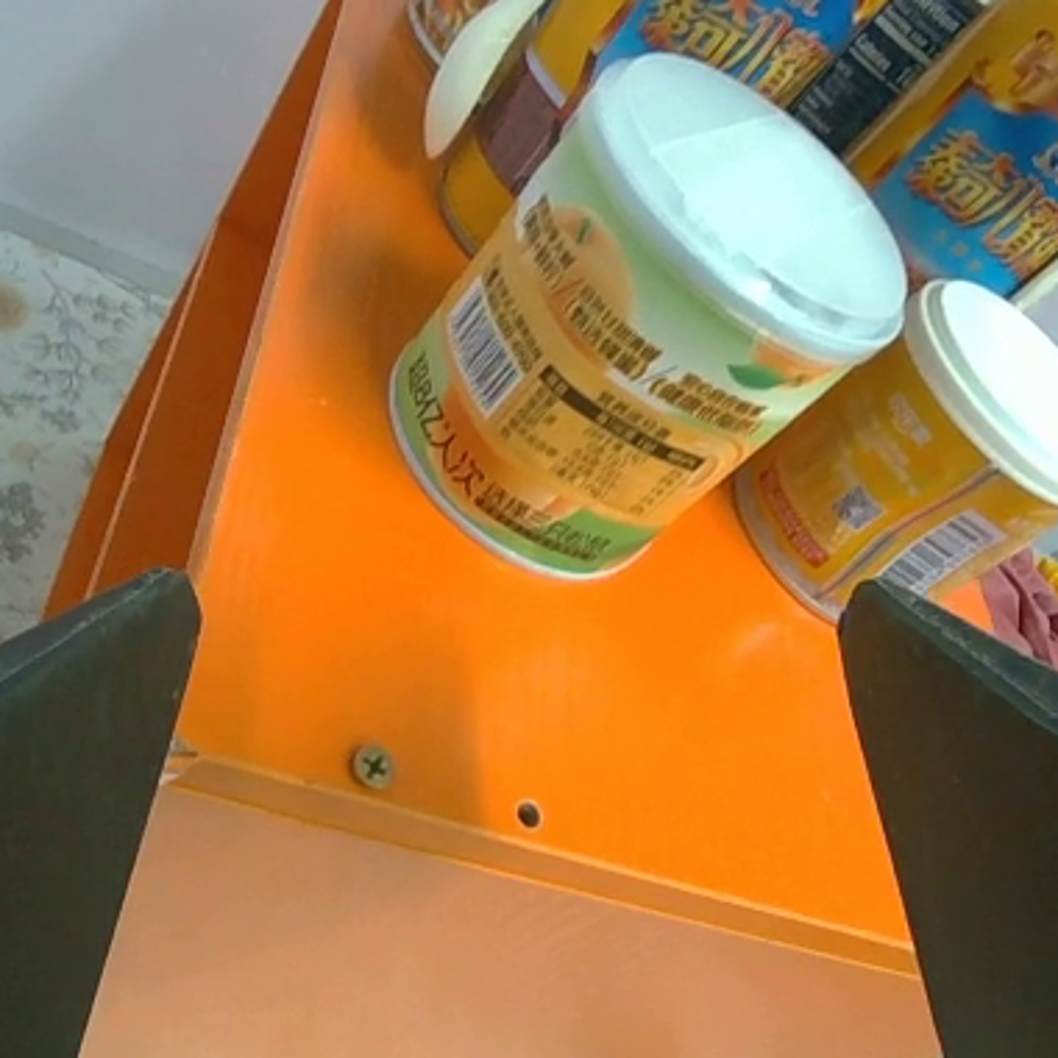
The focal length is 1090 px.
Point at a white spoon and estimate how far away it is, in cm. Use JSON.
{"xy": [480, 48], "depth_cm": 27.2}
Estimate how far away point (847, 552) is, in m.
0.274
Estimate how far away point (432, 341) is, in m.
0.230
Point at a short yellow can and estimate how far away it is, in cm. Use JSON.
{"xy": [967, 438], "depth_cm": 24.4}
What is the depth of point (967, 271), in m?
0.292
